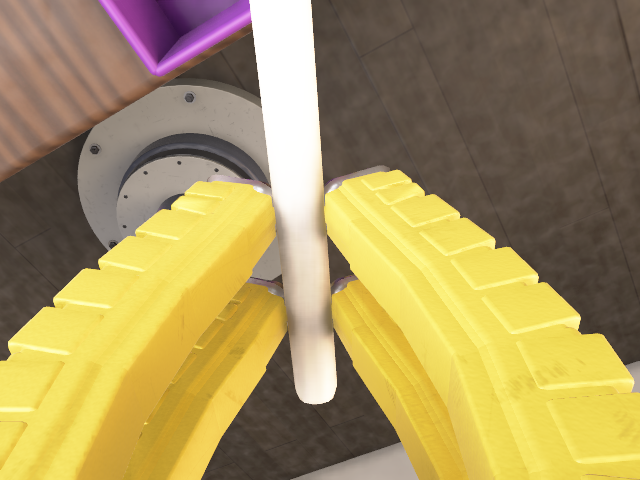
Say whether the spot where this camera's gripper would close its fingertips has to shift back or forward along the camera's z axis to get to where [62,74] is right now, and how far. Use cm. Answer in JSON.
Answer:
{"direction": "forward", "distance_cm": 29.8}

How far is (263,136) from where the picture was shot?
3.910 feet

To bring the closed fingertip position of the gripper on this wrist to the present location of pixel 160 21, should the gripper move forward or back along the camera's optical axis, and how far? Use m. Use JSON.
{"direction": "forward", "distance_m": 0.246}

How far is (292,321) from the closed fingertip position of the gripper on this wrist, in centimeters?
1.7

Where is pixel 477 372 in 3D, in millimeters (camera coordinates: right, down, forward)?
(23, 19, 81)

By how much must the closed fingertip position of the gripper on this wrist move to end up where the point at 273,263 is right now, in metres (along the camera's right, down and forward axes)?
(-0.109, 0.053, 1.225)

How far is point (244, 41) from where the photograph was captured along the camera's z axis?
44.49 inches

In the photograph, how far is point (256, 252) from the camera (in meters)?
0.127

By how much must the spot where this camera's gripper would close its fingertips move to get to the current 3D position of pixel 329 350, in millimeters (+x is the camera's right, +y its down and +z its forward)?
(6, 26, 5)

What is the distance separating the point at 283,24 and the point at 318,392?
0.318ft

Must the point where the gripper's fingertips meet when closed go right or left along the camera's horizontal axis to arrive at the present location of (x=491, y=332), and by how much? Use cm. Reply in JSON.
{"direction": "right", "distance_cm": 3.0}

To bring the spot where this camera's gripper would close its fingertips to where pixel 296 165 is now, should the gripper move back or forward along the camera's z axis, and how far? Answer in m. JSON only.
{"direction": "back", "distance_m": 0.023}

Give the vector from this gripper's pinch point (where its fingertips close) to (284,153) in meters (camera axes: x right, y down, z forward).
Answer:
(-0.004, -0.023, -0.025)

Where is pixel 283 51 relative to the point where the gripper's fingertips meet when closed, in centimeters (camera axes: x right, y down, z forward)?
(-0.3, -4.1, -3.5)

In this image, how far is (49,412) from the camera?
0.256 feet

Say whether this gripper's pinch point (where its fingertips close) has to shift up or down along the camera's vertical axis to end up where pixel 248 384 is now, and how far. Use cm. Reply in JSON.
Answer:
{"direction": "down", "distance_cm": 3.0}

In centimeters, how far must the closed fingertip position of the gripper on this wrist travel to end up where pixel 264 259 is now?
122.6

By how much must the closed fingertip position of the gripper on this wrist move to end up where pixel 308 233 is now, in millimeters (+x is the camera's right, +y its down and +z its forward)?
(1, -6, -15)
